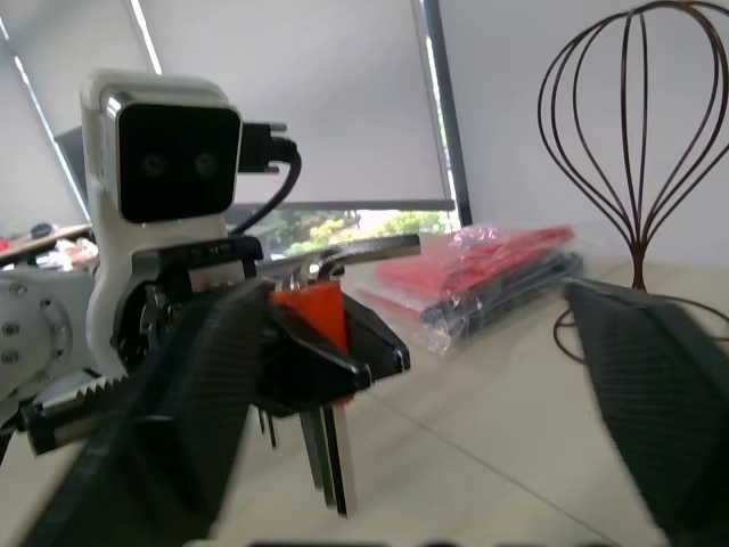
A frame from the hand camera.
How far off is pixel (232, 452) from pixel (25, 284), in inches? Around 6.9 in, point to point.
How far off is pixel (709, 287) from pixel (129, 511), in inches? Around 22.9 in, point to point.
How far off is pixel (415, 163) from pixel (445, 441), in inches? Around 33.9 in, point to point.
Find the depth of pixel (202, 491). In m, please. It's about 0.069 m away.
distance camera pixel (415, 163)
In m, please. I'd estimate 1.112 m.
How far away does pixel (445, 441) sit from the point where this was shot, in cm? Estimated at 35.5 cm.
